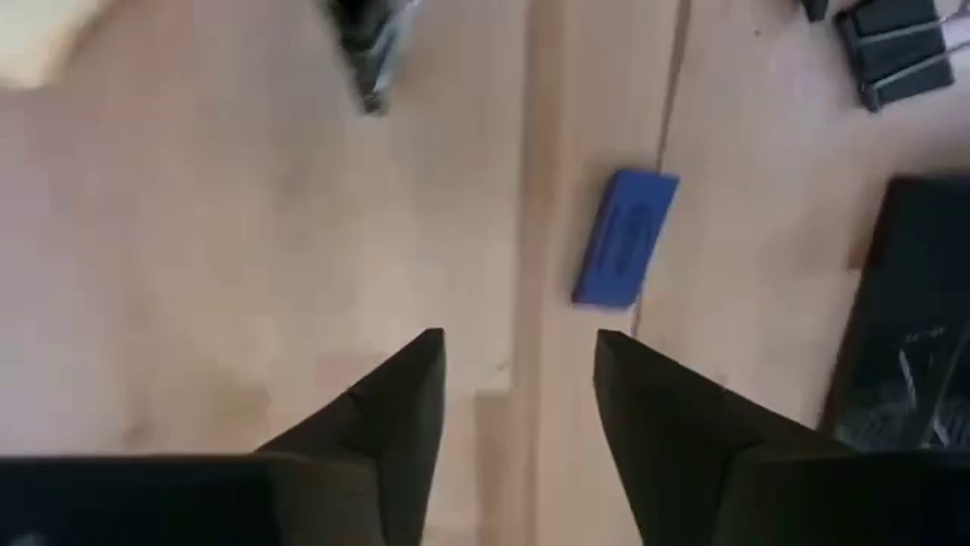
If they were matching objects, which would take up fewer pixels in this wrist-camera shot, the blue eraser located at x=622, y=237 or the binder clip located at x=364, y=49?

The blue eraser

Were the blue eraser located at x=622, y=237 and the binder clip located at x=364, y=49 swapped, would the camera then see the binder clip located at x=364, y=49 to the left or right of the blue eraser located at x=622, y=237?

Right

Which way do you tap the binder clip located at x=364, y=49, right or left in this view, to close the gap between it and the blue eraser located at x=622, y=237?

Right

